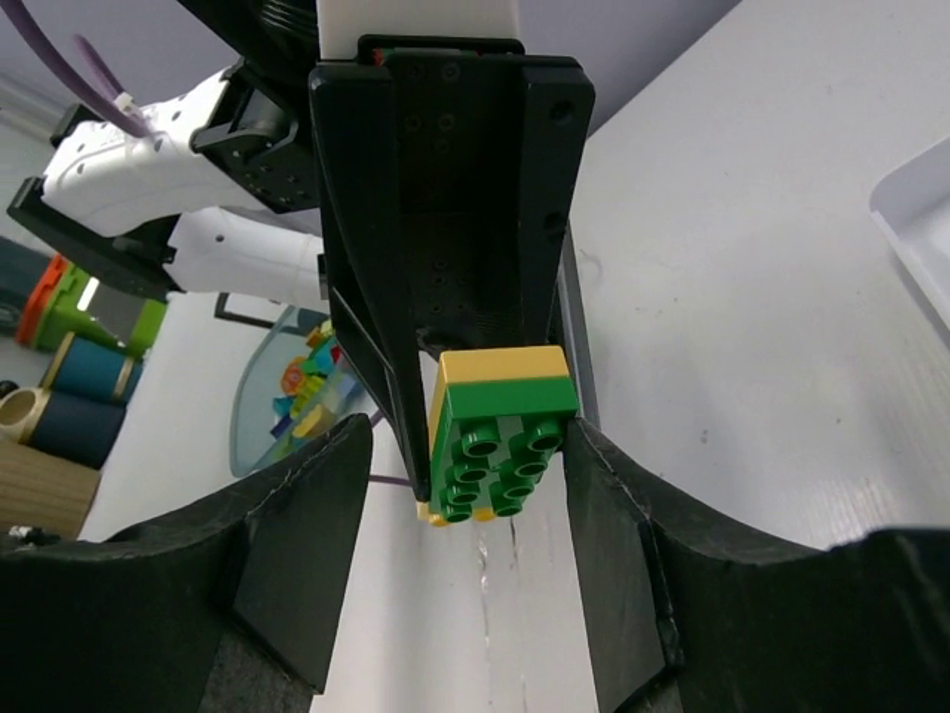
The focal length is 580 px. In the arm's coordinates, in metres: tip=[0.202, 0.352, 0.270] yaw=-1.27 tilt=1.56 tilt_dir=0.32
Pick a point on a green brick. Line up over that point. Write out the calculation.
Green brick: at (502, 438)
Spot straight below the gripper: (872, 612)
Offset right in the image ≈ 0.007 m (measured parallel to the ground, though from here the point appears left of the landing spot)
Offset up in the image ≈ -0.004 m
Image right, in the arm's axes = (cos(yaw), sin(yaw)) = (cos(-1.27), sin(-1.27)) = (0.296, -0.955)
Image up, in the arm's axes = (-sin(yaw), cos(yaw)) = (0.955, 0.296)
Move = offset right × image right + offset up × image up = 0.007 × (0.296, -0.955) + (-0.004) × (0.955, 0.296) = (-0.002, -0.008) m
Goal = tip + move = (0.202, 0.352) + (-0.002, -0.008) = (0.200, 0.344) m
Length of the move = √((-0.002)² + (-0.008)²) = 0.008 m
Lined up already (within 0.02 m)? 0.008 < 0.02, so yes
